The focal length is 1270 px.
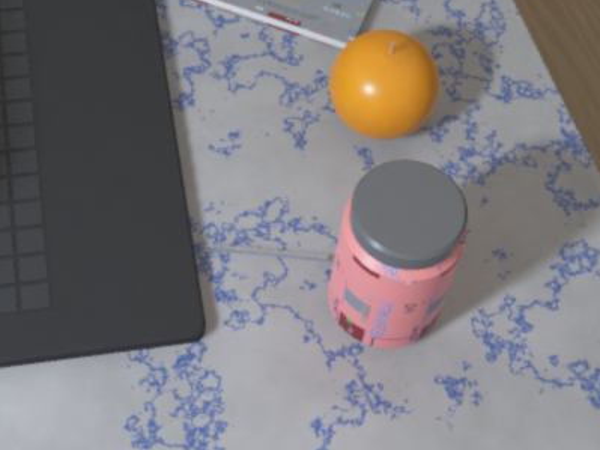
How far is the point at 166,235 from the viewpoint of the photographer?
30.48 inches

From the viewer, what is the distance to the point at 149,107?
2.694 ft

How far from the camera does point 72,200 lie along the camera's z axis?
30.77 inches

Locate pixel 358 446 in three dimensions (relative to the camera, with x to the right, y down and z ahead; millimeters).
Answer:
(33, 126, 728)

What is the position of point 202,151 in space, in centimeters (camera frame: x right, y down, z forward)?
(-6.3, -4.8, 82.1)

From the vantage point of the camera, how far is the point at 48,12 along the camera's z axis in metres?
0.854

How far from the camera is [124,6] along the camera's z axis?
0.862 metres

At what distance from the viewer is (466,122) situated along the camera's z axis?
0.848 meters

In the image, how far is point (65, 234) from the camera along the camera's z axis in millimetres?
769

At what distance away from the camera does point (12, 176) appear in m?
0.787

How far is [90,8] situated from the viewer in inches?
33.81
